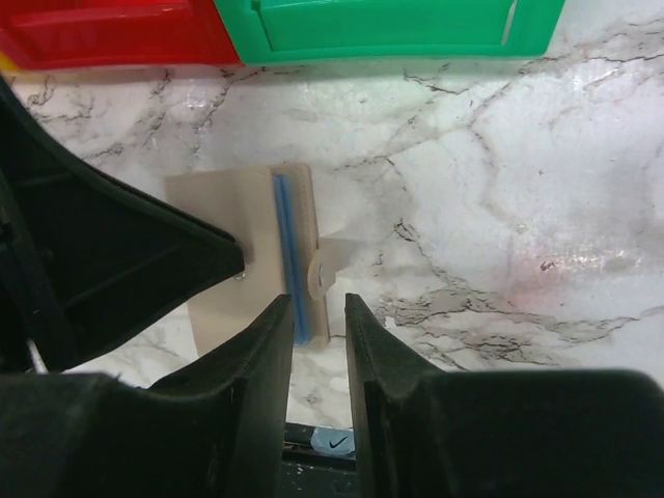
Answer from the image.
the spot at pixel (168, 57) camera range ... 17.8 cm
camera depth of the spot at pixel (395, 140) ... 19.6 cm
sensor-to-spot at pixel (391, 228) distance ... 20.8 cm
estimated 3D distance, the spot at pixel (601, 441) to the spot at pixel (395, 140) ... 18.0 cm
